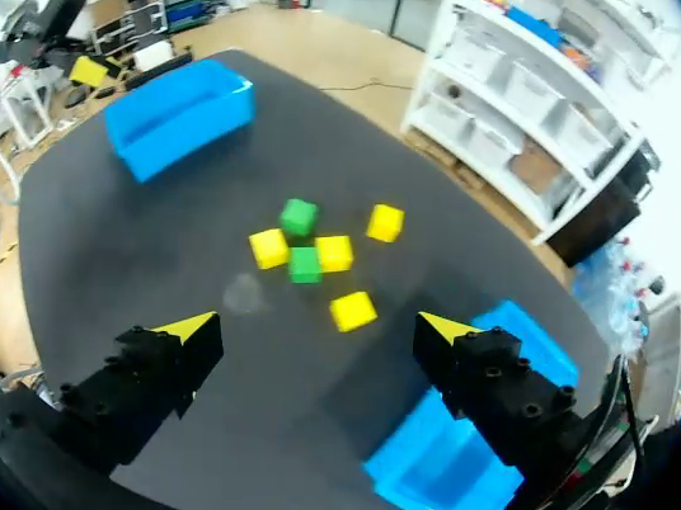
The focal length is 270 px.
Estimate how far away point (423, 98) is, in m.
1.408
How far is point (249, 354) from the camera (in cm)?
24.3
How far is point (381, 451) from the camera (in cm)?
19.1
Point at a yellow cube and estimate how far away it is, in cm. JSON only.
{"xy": [353, 311], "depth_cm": 25.0}
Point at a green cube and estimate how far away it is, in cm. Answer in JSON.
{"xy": [303, 264], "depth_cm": 27.2}
